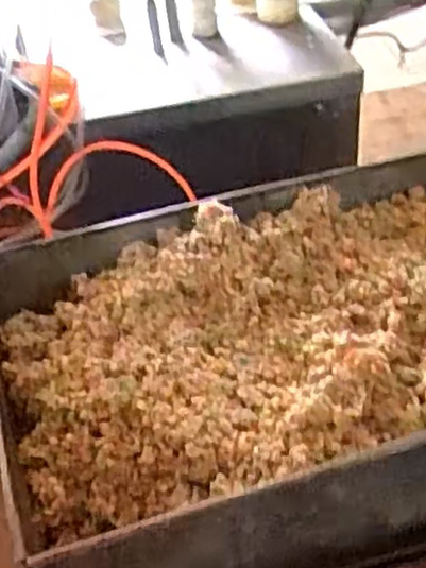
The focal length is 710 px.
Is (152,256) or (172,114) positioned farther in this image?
(172,114)

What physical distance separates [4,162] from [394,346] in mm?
629

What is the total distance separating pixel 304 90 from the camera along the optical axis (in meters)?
1.16

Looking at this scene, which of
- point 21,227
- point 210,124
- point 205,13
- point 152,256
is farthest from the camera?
point 205,13

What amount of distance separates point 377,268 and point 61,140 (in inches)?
19.63

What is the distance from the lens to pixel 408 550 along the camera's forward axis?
28.28 inches

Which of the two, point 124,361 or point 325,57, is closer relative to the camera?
point 124,361

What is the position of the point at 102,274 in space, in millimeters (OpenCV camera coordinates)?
(-127, -7, 873)

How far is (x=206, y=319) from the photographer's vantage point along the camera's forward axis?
2.616 ft

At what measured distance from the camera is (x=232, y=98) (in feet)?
3.75

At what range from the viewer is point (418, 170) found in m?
0.98

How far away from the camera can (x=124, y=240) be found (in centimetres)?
89.4

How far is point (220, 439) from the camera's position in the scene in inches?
26.19

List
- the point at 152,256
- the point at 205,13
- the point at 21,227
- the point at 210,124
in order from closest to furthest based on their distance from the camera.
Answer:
1. the point at 152,256
2. the point at 21,227
3. the point at 210,124
4. the point at 205,13

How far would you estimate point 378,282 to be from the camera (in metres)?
0.82

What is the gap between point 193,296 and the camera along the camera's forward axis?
0.81 metres

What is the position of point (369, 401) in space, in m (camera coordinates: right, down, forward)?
(0.153, 0.115, 0.679)

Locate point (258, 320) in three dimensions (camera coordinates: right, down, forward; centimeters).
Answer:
(5.1, 4.1, 78.4)

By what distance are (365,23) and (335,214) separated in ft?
2.02

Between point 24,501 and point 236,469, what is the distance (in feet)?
0.68

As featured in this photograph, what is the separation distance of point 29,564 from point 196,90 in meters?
0.86

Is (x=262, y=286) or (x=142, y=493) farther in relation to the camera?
(x=262, y=286)

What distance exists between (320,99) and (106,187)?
1.164ft
